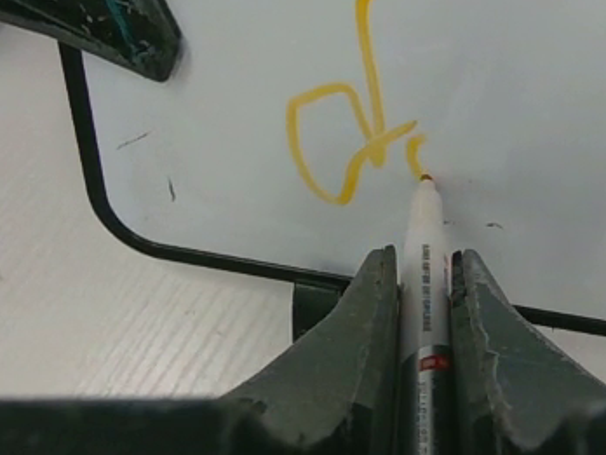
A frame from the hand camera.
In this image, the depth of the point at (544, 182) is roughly 0.200 m.
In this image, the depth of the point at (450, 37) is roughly 0.184 m.
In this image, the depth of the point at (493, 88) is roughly 0.188 m.
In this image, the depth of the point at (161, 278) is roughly 0.263 m.
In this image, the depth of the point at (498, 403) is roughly 0.074 m.
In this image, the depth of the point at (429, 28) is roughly 0.184 m.
